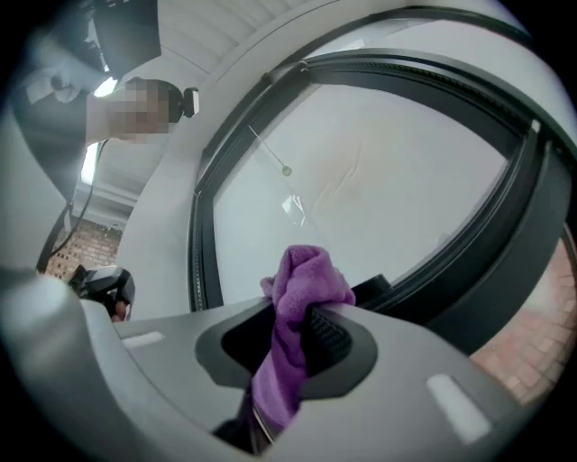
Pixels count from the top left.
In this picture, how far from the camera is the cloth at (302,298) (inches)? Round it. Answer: That's 3 in.
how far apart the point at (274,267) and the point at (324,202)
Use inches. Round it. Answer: Best guess: 8 in.
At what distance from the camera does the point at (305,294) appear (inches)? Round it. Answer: That's 3 in.
